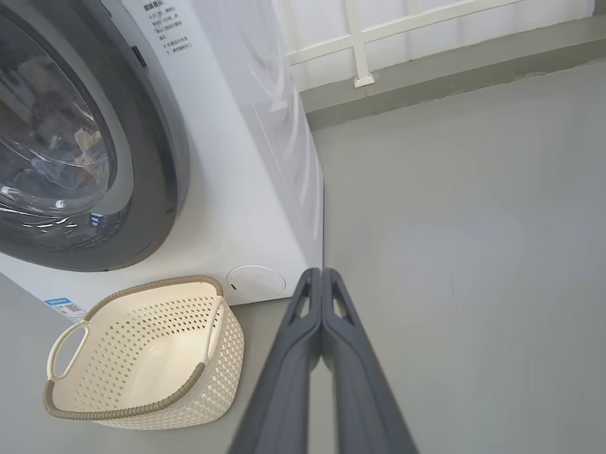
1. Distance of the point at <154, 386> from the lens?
approximately 552 mm
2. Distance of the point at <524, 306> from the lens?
approximately 430 mm
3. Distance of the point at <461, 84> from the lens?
approximately 916 mm
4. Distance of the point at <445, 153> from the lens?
approximately 751 mm
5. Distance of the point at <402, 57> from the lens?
approximately 1042 mm
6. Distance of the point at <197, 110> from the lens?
approximately 336 mm
